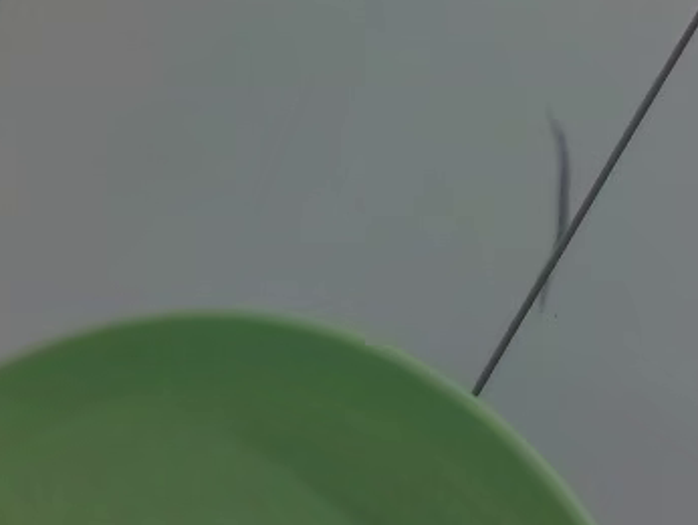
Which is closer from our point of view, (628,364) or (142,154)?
(628,364)

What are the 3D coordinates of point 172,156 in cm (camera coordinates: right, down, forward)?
(-8.7, -5.3, 60.5)

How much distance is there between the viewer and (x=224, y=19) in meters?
0.625

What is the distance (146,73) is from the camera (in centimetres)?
62.7

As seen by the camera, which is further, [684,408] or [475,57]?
[475,57]

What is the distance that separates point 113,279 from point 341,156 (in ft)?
0.409

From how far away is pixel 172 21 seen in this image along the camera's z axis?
2.080 ft

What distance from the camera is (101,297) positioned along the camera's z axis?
0.590m

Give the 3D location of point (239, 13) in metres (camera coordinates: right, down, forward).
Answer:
(-0.057, -0.128, 0.623)

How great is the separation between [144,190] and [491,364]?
19.7cm

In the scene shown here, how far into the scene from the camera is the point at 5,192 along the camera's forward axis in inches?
24.67

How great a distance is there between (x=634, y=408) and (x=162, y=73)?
0.291 m

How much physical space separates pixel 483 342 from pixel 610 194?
86 millimetres

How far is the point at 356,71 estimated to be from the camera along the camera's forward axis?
59.1 cm

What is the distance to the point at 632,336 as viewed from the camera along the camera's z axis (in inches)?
20.08

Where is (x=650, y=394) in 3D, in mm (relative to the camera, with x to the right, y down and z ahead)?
(123, 54, 500)

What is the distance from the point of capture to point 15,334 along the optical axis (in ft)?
1.958

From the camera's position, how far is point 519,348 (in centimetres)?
52.2

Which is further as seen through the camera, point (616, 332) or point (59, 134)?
point (59, 134)

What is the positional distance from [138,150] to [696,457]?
30.4 cm

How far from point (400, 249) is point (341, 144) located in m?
0.063
